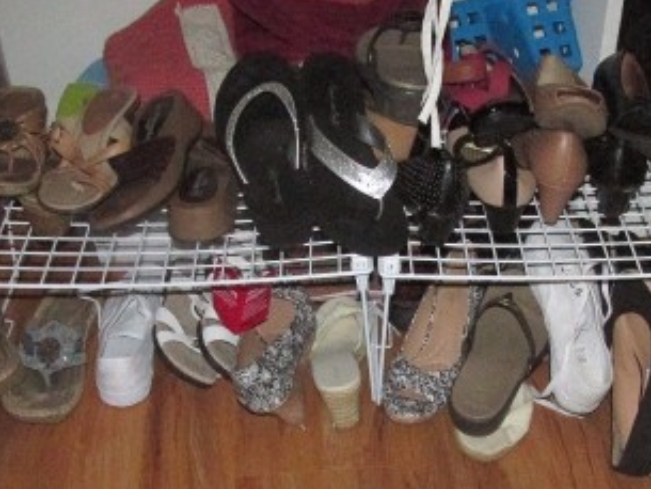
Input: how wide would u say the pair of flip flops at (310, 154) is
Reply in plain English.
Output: Around 0.6 feet, I'd say.
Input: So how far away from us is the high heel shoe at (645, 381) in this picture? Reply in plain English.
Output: It's roughly 5.3 feet from the lens.
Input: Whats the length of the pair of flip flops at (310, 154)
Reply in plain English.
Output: Roughly 0.9 feet at its longest.
